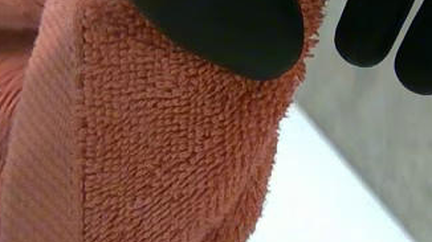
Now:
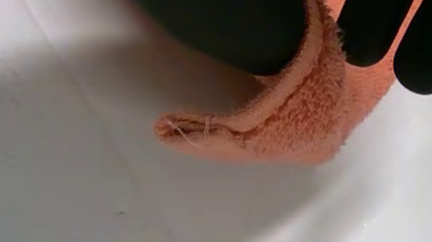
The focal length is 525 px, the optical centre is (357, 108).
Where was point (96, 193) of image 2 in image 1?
out of view
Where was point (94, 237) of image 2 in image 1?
out of view
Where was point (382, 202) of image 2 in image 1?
out of view
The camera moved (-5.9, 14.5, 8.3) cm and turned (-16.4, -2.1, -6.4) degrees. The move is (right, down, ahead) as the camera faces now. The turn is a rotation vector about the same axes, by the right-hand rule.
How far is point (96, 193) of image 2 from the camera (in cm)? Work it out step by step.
Match in image 1: out of view, so can't triangulate
Estimated depth ≈ 13.9 cm
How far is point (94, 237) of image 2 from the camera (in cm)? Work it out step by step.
Match in image 1: out of view, so can't triangulate
Estimated depth ≈ 13.3 cm
